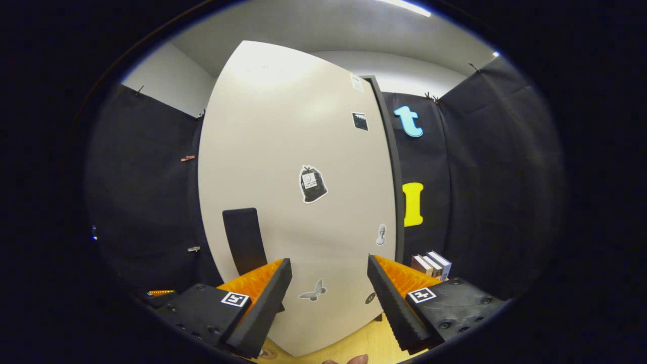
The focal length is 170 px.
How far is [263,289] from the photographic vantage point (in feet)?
0.269

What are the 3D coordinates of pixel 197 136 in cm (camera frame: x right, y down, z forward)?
(-87.9, -38.6, 80.8)

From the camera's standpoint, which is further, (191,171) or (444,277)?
(191,171)

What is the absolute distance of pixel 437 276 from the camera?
1.310ft

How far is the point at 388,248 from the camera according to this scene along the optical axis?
1.037ft

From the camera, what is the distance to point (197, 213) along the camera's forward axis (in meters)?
0.746

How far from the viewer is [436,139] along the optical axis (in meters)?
0.893

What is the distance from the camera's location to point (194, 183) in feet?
2.507

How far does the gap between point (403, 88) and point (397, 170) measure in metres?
1.118

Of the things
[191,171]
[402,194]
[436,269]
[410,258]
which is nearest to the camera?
[402,194]

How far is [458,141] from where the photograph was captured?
0.756 m

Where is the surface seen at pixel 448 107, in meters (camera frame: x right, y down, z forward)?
(0.897, -0.641, 0.773)

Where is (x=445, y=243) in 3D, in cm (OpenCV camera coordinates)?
(88.1, 47.5, 86.3)

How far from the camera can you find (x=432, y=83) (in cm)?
91.6

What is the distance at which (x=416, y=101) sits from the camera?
3.011 ft

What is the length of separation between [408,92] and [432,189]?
0.865 metres

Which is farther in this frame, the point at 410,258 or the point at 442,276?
the point at 410,258

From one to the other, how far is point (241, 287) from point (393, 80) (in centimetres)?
149.2

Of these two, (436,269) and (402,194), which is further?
(436,269)

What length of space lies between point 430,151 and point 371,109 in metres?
0.830

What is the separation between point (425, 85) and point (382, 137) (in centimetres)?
127.6

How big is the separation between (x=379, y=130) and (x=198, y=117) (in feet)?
4.093

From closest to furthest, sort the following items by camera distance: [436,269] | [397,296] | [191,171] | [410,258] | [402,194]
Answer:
[397,296]
[402,194]
[436,269]
[191,171]
[410,258]
